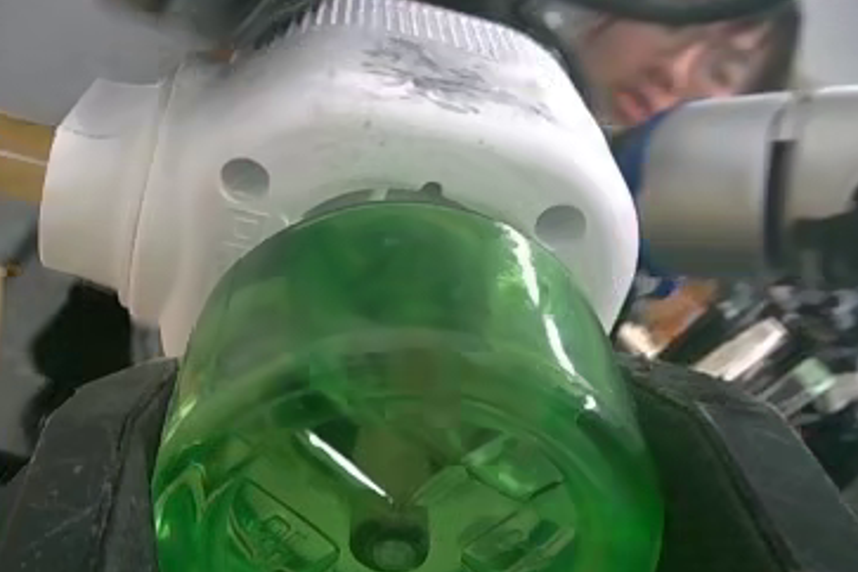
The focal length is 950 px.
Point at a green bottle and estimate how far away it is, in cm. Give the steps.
Pixel: (407, 497)
Opposite edges: (161, 453), (646, 453)
Size in the image = 646 - 161 = 485 px
Real size ≈ 3.9 cm
Distance from the camera = focal length × real size / size in the image = 950 × 3.9 / 485 = 7.6 cm
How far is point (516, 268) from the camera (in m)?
0.084
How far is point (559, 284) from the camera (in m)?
0.086
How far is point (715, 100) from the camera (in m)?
0.327
